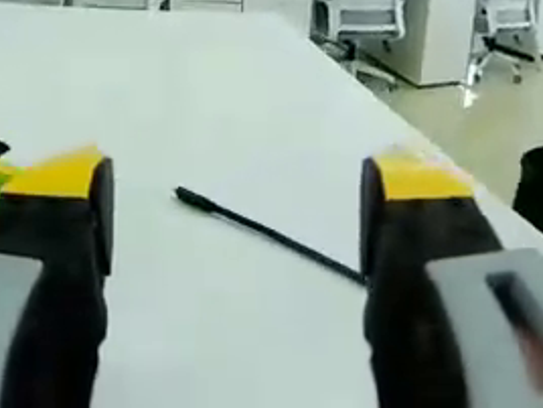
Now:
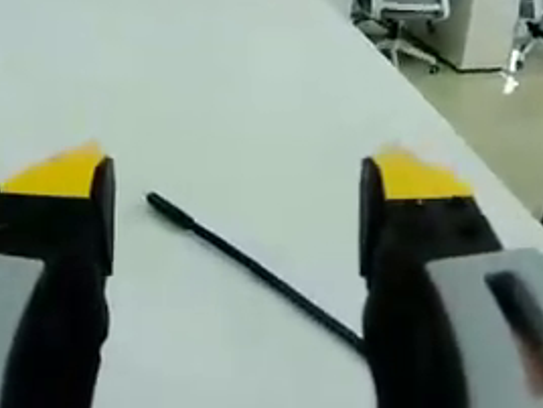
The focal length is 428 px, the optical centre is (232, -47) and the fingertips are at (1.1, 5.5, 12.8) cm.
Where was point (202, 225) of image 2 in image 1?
[225, 208]
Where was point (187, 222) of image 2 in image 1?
[210, 206]
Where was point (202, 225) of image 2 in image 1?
[225, 208]
